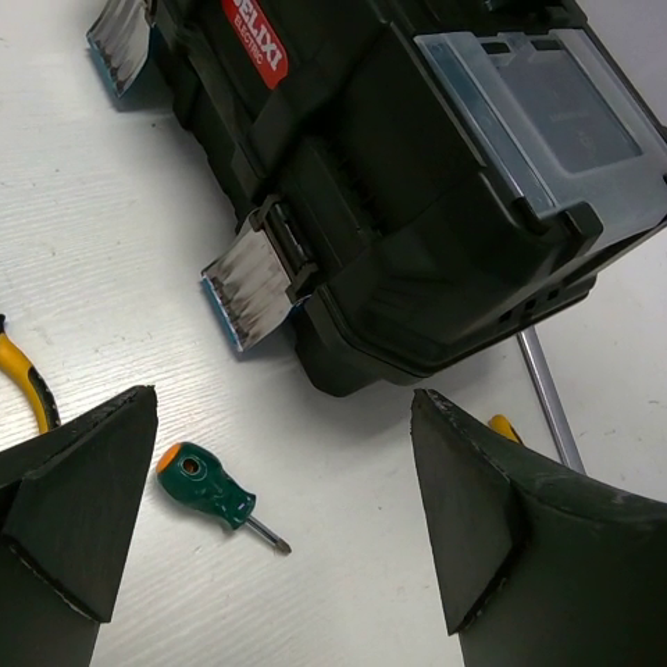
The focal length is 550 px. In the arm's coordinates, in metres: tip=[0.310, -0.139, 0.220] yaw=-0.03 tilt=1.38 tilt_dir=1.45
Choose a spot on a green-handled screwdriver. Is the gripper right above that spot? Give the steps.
Green-handled screwdriver: at (192, 475)
Spot straight below the gripper: (156, 514)
Offset right in the picture ≈ 0.013 m
Offset up in the picture ≈ 0.016 m
Picture right, in the arm's axes = (cos(yaw), sin(yaw)) = (cos(-0.03), sin(-0.03)) = (1.000, -0.030)
Picture up, in the arm's axes = (-sin(yaw), cos(yaw)) = (0.030, 1.000)
Move = offset right * picture right + offset up * picture up = 0.013 * (1.000, -0.030) + 0.016 * (0.030, 1.000) = (0.013, 0.016) m
Target = tip + move = (0.310, -0.139) + (0.013, 0.016) = (0.323, -0.123) m
Distance to move = sqrt(0.013^2 + 0.016^2) = 0.021 m
Lined up (within 0.02 m)? 0.021 >= 0.02, so no
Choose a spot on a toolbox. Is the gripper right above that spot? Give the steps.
Toolbox: at (439, 163)
Spot straight below the gripper: (156, 514)
Offset right in the picture ≈ 0.076 m
Offset up in the picture ≈ 0.124 m
Picture right, in the arm's axes = (cos(yaw), sin(yaw)) = (cos(-0.03), sin(-0.03)) = (1.000, -0.030)
Picture up, in the arm's axes = (-sin(yaw), cos(yaw)) = (0.030, 1.000)
Move = offset right * picture right + offset up * picture up = 0.076 * (1.000, -0.030) + 0.124 * (0.030, 1.000) = (0.080, 0.122) m
Target = tip + move = (0.310, -0.139) + (0.080, 0.122) = (0.390, -0.017) m
Distance to move = sqrt(0.080^2 + 0.122^2) = 0.146 m
Lined up (within 0.02 m)? 0.146 >= 0.02, so no
